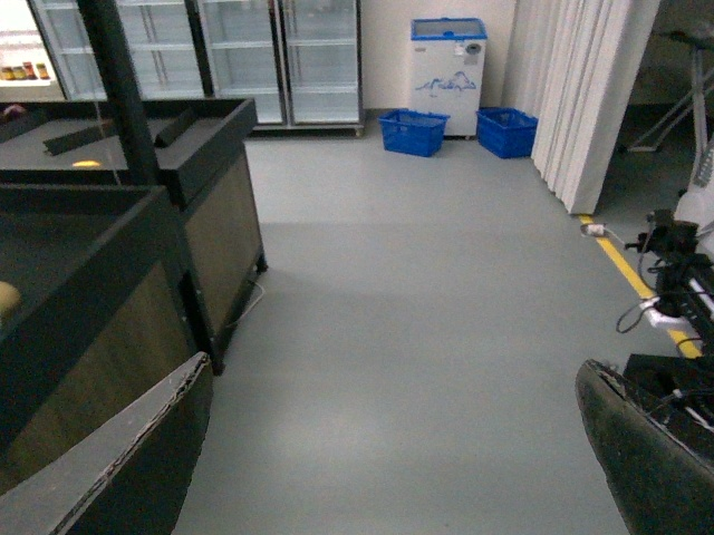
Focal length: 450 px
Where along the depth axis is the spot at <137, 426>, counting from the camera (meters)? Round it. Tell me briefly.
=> From where the picture was taken, the spot at <137, 426> is about 0.07 meters away.
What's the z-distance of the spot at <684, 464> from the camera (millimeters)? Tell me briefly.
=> The spot at <684, 464> lies at roughly 70 millimeters from the camera.
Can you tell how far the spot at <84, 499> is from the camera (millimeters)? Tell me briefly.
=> Looking through the camera, the spot at <84, 499> is about 60 millimeters away.
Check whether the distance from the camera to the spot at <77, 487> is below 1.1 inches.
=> no
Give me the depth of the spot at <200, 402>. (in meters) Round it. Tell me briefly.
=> From where the picture was taken, the spot at <200, 402> is about 0.09 meters away.
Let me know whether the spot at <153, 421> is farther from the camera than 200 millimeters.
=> no
